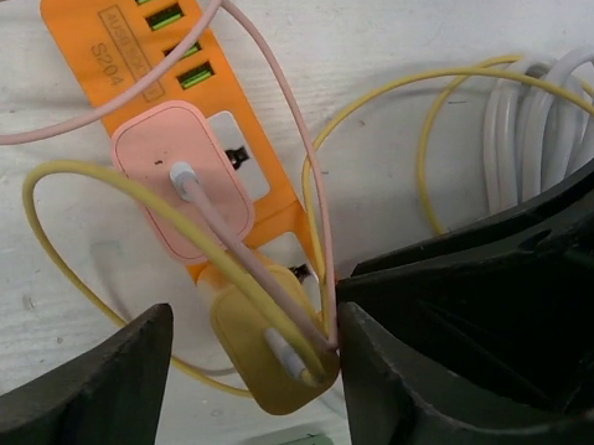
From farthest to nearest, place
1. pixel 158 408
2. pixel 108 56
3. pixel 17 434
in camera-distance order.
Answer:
pixel 108 56
pixel 158 408
pixel 17 434

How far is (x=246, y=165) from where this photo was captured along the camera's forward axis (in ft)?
0.545

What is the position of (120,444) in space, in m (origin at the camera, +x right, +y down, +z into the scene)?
(-0.036, 0.045, 0.096)

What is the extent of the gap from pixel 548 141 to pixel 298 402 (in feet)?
0.517

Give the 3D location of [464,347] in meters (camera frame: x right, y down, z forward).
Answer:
(0.051, 0.038, 0.147)

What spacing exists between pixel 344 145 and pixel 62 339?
0.143 meters

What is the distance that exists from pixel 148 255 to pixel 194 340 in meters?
0.041

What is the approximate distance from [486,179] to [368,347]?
0.493 ft

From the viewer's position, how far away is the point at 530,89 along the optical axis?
21.7cm

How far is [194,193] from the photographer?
13.9cm

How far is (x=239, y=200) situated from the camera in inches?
6.09

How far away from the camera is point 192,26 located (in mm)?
161

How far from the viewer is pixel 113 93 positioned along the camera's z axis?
6.26 inches

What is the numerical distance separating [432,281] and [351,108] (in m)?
0.092

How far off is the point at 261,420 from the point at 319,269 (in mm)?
84

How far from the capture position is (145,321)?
0.124 meters

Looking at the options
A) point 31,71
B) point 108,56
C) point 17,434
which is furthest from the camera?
point 31,71

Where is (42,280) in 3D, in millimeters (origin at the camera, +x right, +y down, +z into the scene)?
(-101, 23, 188)

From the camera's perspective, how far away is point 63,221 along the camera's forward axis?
0.619 ft

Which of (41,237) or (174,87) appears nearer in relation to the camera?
(174,87)

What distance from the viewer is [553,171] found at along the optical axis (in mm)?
213

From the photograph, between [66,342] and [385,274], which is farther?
[66,342]

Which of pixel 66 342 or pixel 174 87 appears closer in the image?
pixel 174 87
